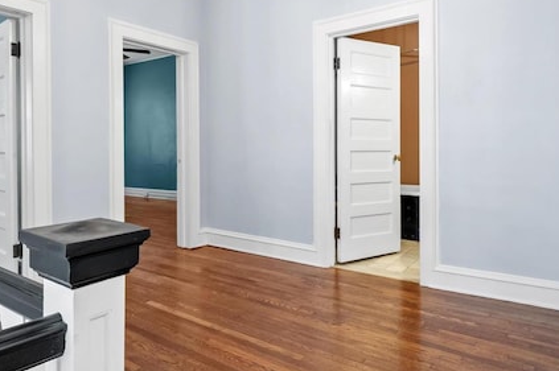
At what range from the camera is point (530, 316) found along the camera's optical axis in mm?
2699

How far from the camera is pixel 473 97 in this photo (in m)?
3.00

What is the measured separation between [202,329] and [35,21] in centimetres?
248

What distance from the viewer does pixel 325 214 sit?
148 inches

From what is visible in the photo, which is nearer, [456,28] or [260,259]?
[456,28]

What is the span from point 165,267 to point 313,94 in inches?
76.4

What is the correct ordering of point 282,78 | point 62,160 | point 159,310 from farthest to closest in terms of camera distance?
point 282,78, point 62,160, point 159,310

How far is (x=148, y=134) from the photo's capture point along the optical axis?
850 centimetres

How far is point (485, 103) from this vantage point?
296 cm

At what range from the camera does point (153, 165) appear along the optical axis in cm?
850

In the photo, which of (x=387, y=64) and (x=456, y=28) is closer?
(x=456, y=28)

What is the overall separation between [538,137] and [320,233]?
5.76ft

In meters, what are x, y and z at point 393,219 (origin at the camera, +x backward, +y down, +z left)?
(-4.24, 0.32, -1.08)

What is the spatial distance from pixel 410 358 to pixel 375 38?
3.87 metres

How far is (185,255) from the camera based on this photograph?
411 cm

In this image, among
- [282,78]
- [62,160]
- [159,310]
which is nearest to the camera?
[159,310]

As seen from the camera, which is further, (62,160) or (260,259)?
(260,259)

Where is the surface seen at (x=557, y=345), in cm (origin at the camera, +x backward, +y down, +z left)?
(-230, 80, -139)

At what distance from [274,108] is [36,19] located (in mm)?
2039

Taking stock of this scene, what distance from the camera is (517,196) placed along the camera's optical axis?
9.53 ft

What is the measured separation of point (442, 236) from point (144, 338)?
6.96 feet

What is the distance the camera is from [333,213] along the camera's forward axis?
3.79 m

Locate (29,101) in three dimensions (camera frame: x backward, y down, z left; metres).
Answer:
(-3.05, -0.62, 1.83)
